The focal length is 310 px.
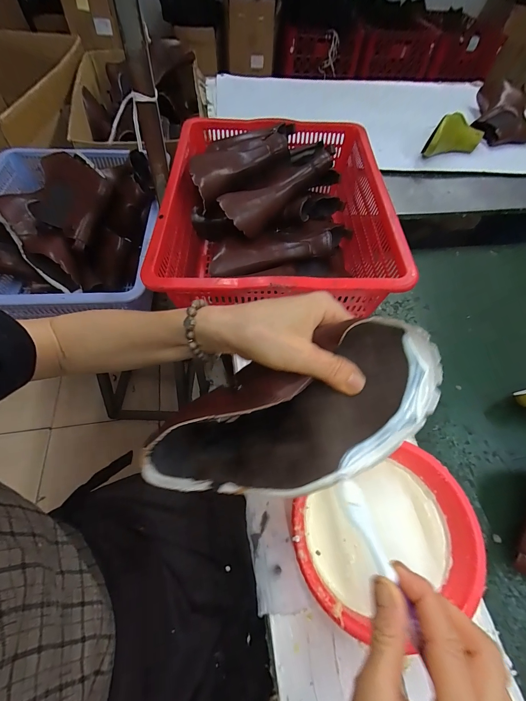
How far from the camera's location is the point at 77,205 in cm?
62.7

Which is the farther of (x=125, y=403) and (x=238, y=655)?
(x=125, y=403)

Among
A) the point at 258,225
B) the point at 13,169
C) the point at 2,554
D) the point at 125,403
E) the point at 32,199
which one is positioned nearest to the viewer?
the point at 2,554

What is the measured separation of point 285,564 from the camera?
1.159ft

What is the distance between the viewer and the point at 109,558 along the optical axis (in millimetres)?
387

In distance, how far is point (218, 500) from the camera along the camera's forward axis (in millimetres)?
460

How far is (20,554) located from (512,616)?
520 millimetres

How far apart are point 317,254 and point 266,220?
0.11 meters

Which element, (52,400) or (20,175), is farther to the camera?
(52,400)

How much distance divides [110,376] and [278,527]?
3.678ft

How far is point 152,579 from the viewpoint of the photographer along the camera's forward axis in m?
0.39

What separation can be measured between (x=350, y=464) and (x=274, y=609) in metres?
0.23

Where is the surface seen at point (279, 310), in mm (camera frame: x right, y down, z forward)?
(13, -32, 245)

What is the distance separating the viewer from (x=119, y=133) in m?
0.85

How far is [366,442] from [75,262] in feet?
2.05

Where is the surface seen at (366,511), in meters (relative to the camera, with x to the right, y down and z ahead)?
(0.070, 0.109, 0.208)

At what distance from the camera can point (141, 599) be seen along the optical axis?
1.237 ft

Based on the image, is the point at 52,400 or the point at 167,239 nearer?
the point at 167,239

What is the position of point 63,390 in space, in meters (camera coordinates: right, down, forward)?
(-0.761, 0.151, 1.176)

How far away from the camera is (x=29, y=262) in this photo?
62.8 cm

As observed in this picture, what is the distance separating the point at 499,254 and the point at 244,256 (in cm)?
65.6

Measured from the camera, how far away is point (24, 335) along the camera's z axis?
264 millimetres

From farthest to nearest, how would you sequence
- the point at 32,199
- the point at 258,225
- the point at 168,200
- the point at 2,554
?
the point at 32,199 → the point at 258,225 → the point at 168,200 → the point at 2,554
